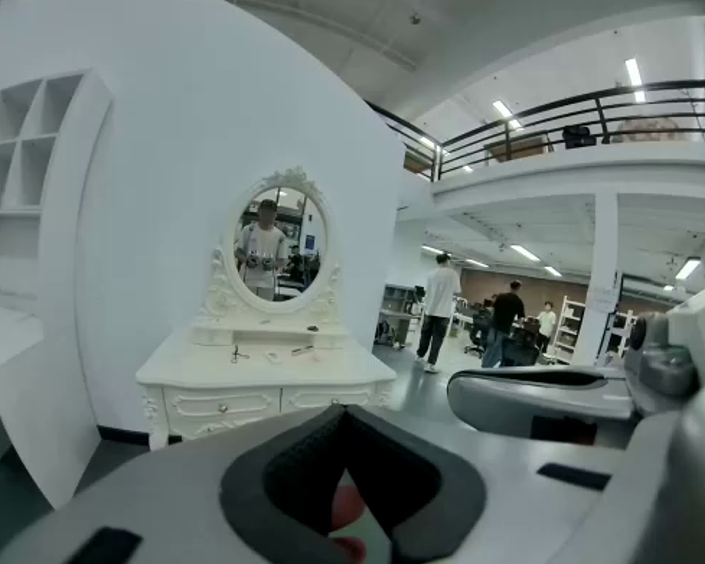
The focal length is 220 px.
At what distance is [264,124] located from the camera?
2.928ft

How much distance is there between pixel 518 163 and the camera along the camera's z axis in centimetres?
200.7

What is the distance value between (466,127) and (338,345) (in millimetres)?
5001

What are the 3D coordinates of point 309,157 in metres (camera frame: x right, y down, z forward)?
(-0.211, -0.626, 1.012)

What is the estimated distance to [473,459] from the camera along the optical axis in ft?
0.17

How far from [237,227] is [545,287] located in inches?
242.45

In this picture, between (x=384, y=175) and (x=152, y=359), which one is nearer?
(x=152, y=359)

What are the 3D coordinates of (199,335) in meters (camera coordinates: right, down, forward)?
(-0.641, 0.216, 0.778)

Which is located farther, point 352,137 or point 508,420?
point 352,137

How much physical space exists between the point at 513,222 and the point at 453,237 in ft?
4.28

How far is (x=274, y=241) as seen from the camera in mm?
1030

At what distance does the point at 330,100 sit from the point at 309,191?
0.56 metres

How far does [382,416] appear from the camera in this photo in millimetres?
88

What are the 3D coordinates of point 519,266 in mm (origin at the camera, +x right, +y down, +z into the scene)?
(3945, -434, 4480)

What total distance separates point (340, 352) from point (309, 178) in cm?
87.7

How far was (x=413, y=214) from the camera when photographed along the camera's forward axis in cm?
380.4

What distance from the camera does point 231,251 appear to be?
906mm

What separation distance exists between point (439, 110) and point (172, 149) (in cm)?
484.0

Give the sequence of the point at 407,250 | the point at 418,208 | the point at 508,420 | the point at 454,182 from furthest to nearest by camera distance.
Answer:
1. the point at 407,250
2. the point at 418,208
3. the point at 454,182
4. the point at 508,420

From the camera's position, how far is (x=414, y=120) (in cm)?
402.9

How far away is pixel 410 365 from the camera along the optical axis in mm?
3175

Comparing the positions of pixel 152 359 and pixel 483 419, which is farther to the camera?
pixel 152 359

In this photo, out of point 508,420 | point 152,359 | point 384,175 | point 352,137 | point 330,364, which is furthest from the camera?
point 384,175
